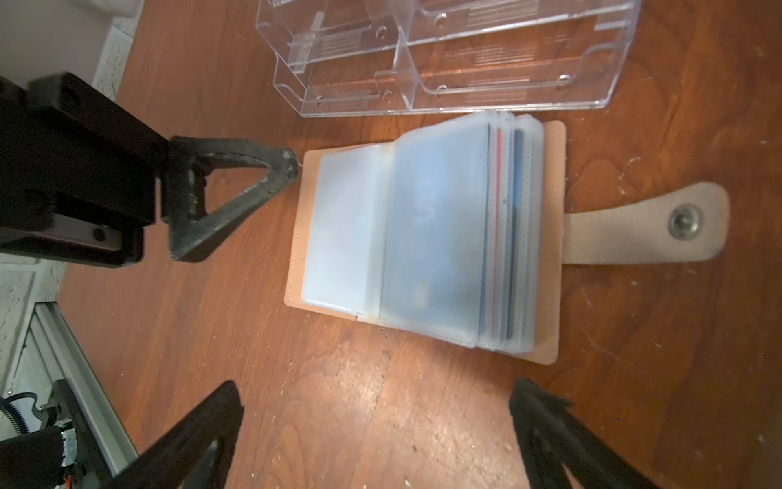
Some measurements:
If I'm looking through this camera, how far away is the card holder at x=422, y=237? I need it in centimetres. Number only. 13.1
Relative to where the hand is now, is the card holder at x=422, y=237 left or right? right
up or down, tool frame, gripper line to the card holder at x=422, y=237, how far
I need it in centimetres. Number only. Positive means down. -3.1
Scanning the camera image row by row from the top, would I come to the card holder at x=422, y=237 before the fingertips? yes
